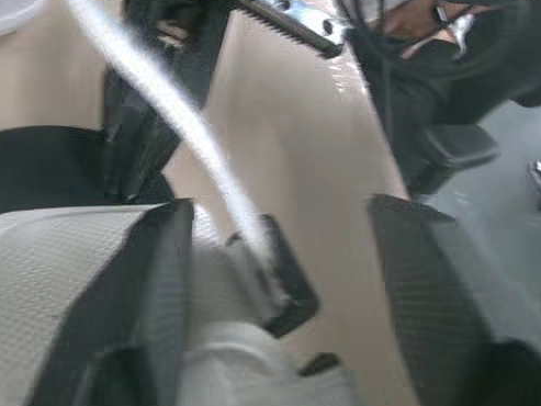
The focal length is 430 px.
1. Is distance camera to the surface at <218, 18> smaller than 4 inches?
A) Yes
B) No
B
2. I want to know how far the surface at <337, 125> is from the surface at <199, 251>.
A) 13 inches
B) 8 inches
B
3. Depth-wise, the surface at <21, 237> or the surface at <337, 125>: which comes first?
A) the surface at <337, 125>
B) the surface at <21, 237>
B
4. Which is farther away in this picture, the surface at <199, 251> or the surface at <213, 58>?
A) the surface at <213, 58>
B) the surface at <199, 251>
A
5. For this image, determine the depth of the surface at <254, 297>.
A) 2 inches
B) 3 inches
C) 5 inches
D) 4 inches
D
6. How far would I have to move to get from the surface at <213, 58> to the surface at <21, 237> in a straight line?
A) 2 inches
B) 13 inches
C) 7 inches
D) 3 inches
D
